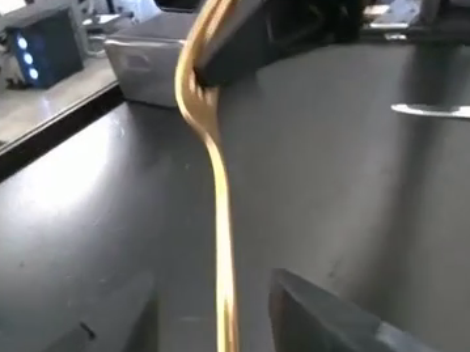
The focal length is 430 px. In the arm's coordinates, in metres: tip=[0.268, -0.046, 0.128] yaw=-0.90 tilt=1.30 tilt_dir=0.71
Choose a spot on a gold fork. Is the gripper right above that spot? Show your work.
Gold fork: pixel (195, 98)
Spot straight below the gripper: below the image
Error right in the image: about 0.001 m
Error up in the image: about 0.080 m
Image right, in the arm's axes = (cos(yaw), sin(yaw)) = (cos(-0.90), sin(-0.90)) = (0.622, -0.783)
Image up, in the arm's axes = (-sin(yaw), cos(yaw)) = (0.783, 0.622)
Move = error right * image right + error up * image up = 0.001 * (0.622, -0.783) + 0.080 * (0.783, 0.622) = (0.063, 0.049) m
Target = tip + move = (0.268, -0.046) + (0.063, 0.049) = (0.331, 0.003) m
Length of the move = sqrt(0.063^2 + 0.049^2) = 0.080 m
Lined up (within 0.02 m)? 0.080 >= 0.02, so no
